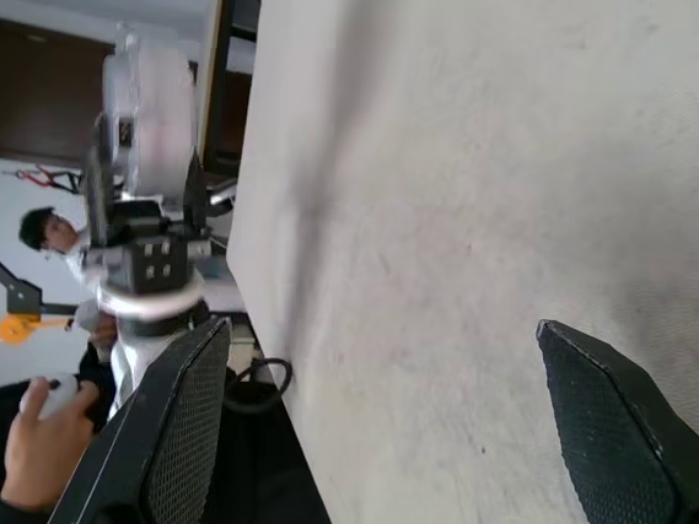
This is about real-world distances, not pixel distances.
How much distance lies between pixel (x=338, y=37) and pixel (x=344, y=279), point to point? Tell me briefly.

distance from pixel (x=338, y=37) to pixel (x=344, y=279) is roughly 14.9 centimetres

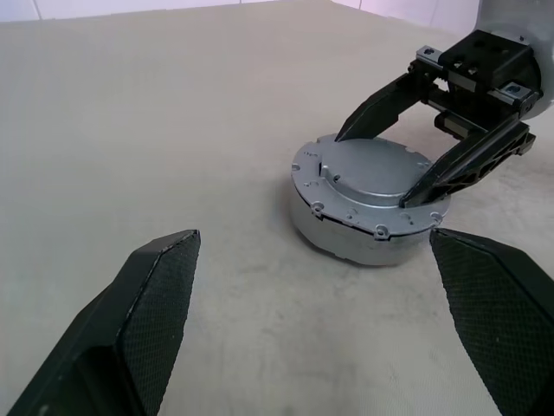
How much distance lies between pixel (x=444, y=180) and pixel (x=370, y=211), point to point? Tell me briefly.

distance from pixel (x=444, y=180) to pixel (x=370, y=211) is roughly 3.9 centimetres

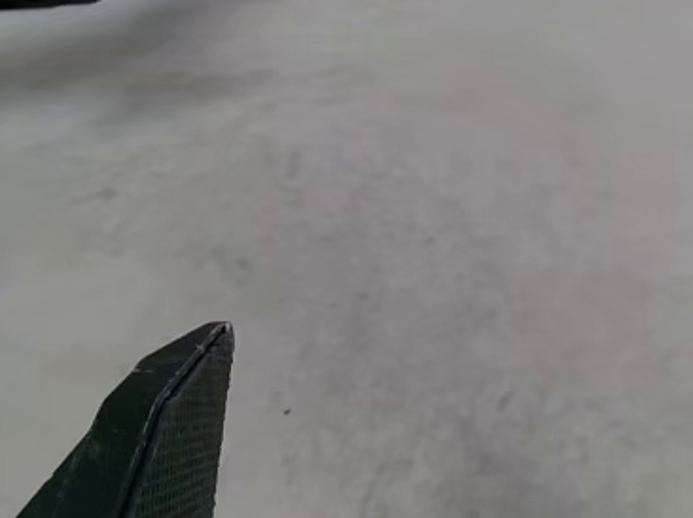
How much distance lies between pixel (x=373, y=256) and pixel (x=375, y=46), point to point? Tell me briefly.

distance from pixel (x=373, y=256) to pixel (x=375, y=46) is roughly 11.3 centimetres

